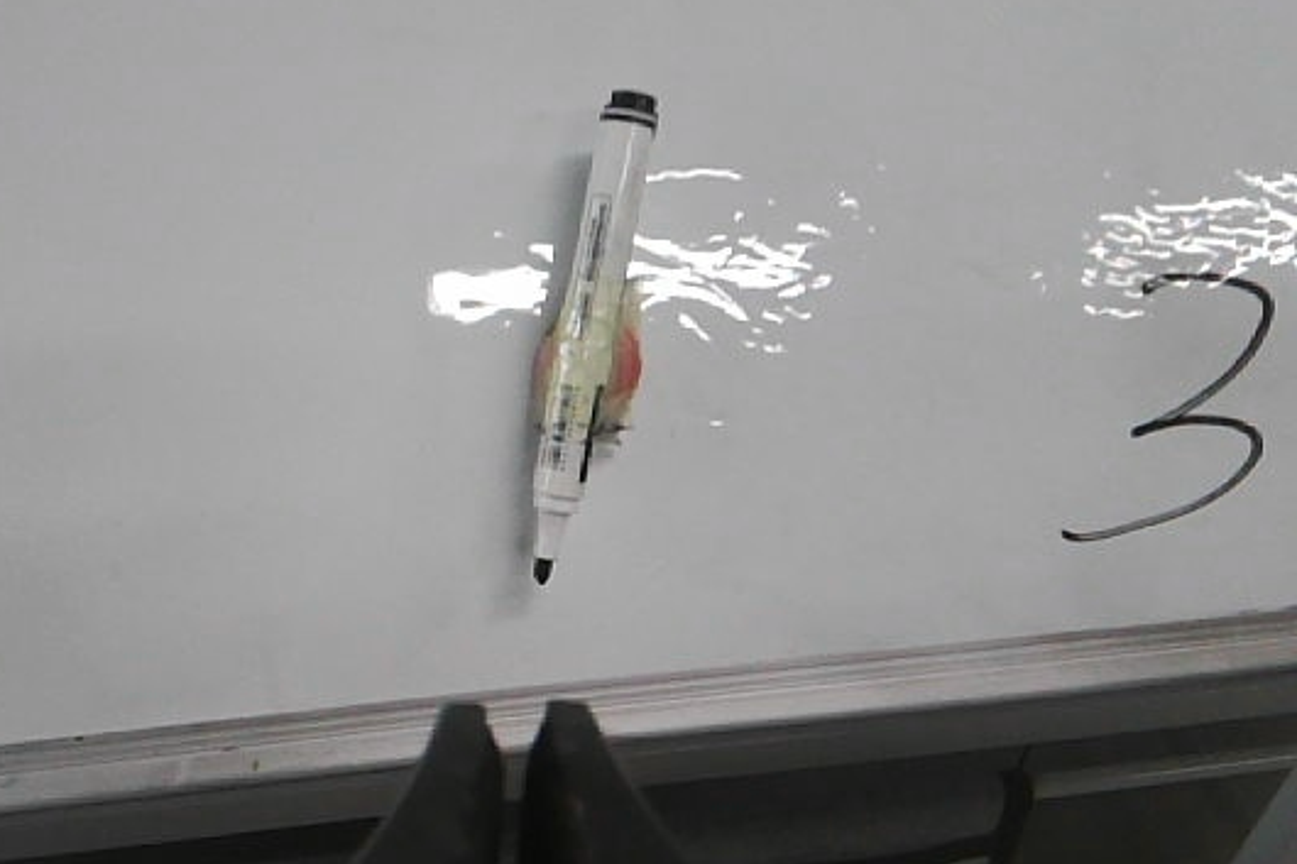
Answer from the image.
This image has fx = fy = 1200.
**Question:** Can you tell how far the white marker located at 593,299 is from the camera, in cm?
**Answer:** 33.1 centimeters.

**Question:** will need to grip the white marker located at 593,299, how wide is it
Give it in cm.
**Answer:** 1.7 centimeters.

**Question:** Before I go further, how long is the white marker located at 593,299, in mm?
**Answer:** 135 millimeters.

